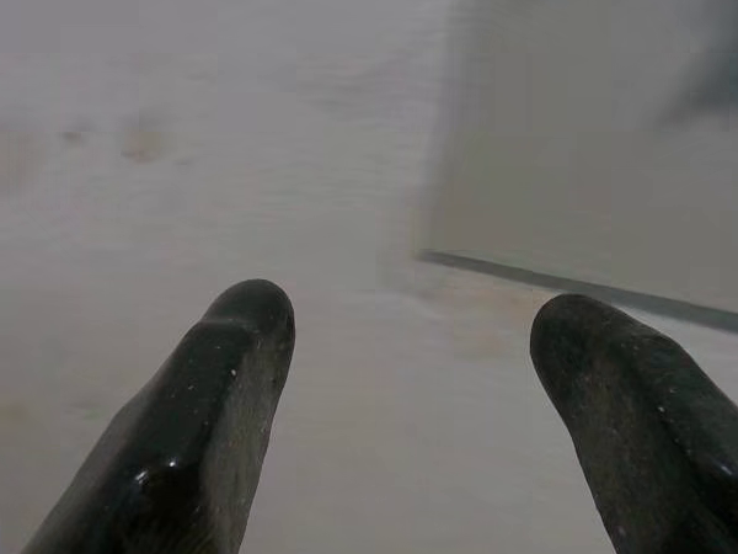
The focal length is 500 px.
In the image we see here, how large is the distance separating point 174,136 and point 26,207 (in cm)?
10.6

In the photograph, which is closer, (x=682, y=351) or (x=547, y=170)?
(x=682, y=351)

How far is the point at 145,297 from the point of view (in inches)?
11.02

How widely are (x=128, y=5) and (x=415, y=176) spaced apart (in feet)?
0.465

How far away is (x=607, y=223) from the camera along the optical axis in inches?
7.89

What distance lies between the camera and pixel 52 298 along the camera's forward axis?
0.298 m

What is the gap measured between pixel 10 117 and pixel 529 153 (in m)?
0.251

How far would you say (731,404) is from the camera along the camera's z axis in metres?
0.063

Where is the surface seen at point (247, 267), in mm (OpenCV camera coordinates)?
(-61, -5, 255)

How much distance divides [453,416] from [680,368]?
8.13 inches

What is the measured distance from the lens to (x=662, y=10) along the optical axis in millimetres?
164

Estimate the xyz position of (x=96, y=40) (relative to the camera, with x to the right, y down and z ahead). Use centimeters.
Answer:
(-12.1, -10.5, 22.2)

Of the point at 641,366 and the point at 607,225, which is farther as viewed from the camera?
the point at 607,225

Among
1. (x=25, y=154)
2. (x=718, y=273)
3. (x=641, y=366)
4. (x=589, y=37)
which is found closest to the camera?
(x=641, y=366)

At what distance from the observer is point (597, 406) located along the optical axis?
80 millimetres

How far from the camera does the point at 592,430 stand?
0.081 m

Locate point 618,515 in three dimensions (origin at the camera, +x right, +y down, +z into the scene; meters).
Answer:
(0.037, 0.035, 0.073)

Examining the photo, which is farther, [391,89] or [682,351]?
[391,89]

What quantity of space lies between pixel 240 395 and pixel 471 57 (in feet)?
0.540

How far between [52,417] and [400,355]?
257mm

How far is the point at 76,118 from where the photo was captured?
242 millimetres

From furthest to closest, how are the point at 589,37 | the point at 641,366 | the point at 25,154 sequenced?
the point at 25,154 > the point at 589,37 > the point at 641,366

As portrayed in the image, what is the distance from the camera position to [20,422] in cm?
35.8
